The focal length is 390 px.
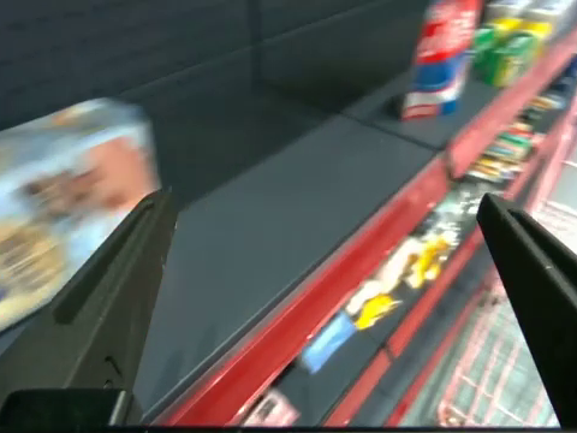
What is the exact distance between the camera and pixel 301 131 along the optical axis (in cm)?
49.9

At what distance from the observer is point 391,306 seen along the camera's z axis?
805mm

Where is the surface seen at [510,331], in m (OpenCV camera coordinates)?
(0.725, 0.378, 1.301)

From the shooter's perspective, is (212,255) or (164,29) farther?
(164,29)

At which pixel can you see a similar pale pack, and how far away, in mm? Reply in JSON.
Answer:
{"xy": [25, 265], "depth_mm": 303}

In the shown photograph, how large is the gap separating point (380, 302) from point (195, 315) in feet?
1.848

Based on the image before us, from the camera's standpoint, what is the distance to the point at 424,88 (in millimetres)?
475

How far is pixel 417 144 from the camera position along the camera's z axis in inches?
18.30

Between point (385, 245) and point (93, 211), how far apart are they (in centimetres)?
25.8

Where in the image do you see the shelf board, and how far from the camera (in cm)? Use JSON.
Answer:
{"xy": [314, 205], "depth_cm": 39.1}

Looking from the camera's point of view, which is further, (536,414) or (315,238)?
(536,414)

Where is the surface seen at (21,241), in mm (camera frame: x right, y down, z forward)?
(-195, 18, 294)

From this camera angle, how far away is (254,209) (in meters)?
0.392

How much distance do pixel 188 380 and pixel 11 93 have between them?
35.6 centimetres

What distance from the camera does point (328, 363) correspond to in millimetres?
720

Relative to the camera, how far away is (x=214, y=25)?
55.4 centimetres

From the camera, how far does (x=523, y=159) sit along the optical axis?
1.162 m

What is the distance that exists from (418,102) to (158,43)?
332mm
